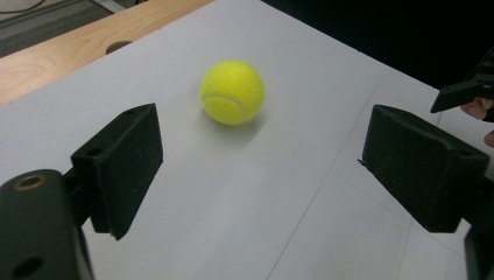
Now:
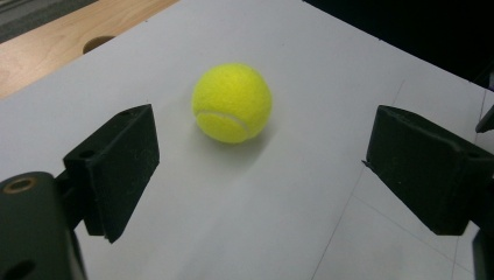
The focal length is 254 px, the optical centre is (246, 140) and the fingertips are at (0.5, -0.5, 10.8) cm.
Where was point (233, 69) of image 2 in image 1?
[234, 63]
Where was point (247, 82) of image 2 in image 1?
[245, 73]
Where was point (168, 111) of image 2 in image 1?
[177, 102]
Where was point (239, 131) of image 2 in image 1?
[237, 112]
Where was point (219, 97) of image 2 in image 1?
[223, 84]
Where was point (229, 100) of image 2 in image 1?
[230, 86]
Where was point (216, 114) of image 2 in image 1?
[219, 98]
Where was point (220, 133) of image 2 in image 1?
[222, 114]
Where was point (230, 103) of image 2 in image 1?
[231, 89]
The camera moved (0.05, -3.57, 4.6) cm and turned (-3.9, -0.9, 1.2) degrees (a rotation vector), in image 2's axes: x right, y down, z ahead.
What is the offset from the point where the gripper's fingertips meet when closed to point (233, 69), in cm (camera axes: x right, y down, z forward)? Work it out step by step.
Match in image 1: (234, 63)
Lens distortion: small
Corrected for the turn = (234, 63) rotated by (3.9, 0.9, -1.2) degrees = (236, 44)
Shift in y = 44 - 69 = -25 px
Pixels from centre = 44 - 140 = -96 px
Depth = (focal length · move down - pixels from centre · move ahead) / shift = (254 · (-3.57) - (-96) · 4.6) / (-25) = (-906.78 - (-441.6)) / (-25) = -465.18 / (-25) = 18.6 cm
Right of the camera = (x - centre x) · depth / focal length = (233 - 246) · 18.6 / 254 = -1.0 cm
Down from the camera = (y - centre y) · depth / focal length = (69 - 140) · 18.6 / 254 = -5.2 cm
From the fingertips = (right, down, depth) - fingertips = (-1.0, -5.2, 18.6) - (0.5, -0.5, 10.8) = (-1.5, -4.7, 7.8) cm
If I closed now, would that point be between the fingertips? no
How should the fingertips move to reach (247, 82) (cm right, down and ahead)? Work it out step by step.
Match in image 1: (245, 73)
Lens distortion: small
Corrected for the turn = (245, 73) rotated by (3.9, 0.9, -1.2) degrees = (247, 54)
Shift in y = 54 - 82 = -28 px
Pixels from centre = 54 - 140 = -86 px
Depth = (focal length · move down - pixels from centre · move ahead) / shift = (254 · (-3.57) - (-86) · 4.6) / (-28) = (-906.78 - (-395.6)) / (-28) = -511.18 / (-28) = 18.3 cm
Right of the camera = (x - centre x) · depth / focal length = (247 - 246) · 18.3 / 254 = 0.1 cm
Down from the camera = (y - centre y) · depth / focal length = (82 - 140) · 18.3 / 254 = -4.2 cm
From the fingertips = (right, down, depth) - fingertips = (0.1, -4.2, 18.3) - (0.5, -0.5, 10.8) = (-0.4, -3.7, 7.5) cm
If I closed now, would that point be between the fingertips? no
